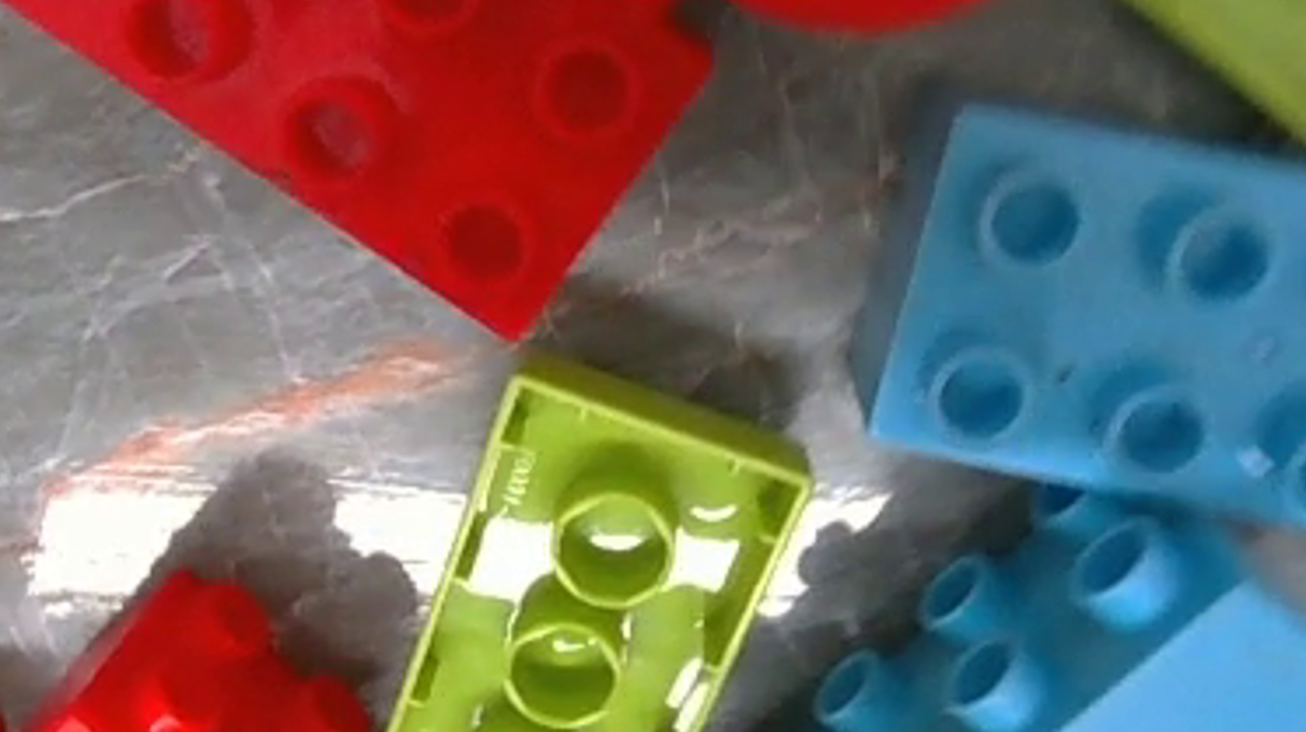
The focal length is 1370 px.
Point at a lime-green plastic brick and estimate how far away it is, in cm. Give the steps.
Position in the image: (631, 516)
Edges: (434, 602), (711, 702)
Span in the image = sqrt((711 - 434)^2 + (702 - 602)^2) = 294 px
Physical span ≈ 3.2 cm
Depth = focal length * physical span / span in the image = 1370 * 3.2 / 294 = 14.9 cm
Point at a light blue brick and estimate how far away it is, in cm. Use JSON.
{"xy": [1097, 691], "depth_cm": 12.1}
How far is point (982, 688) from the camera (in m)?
0.130
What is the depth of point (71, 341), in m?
0.152
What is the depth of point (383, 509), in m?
0.156
